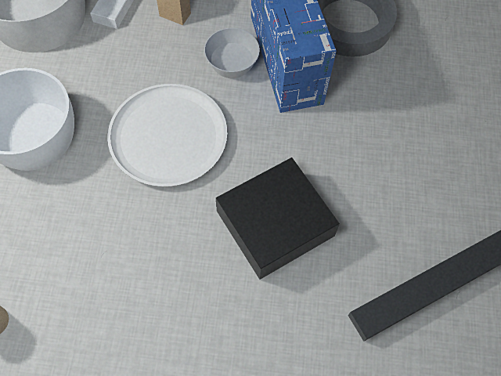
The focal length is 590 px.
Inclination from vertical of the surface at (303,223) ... 90°
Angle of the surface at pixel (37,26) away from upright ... 2°
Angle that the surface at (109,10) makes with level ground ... 0°
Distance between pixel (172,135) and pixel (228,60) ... 12.2 cm
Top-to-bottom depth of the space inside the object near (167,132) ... 0.8 cm
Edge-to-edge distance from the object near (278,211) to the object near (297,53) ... 7.9 cm
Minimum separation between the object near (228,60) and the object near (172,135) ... 3.1 cm
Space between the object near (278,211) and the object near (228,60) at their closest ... 13.2 cm
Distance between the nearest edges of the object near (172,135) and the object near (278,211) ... 4.1 cm
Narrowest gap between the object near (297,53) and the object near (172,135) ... 6.6 cm
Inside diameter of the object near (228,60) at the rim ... 6.4 cm
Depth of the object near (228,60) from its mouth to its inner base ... 1.9 cm
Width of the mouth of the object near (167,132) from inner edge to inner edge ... 12.8 cm
